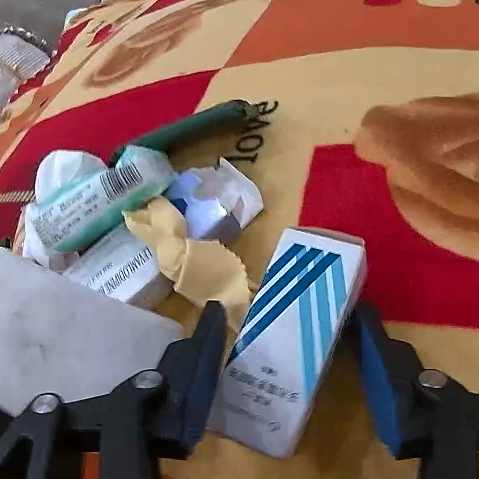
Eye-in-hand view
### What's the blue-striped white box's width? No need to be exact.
I'd estimate 1 inch.

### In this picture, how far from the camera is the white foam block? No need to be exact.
4 inches.

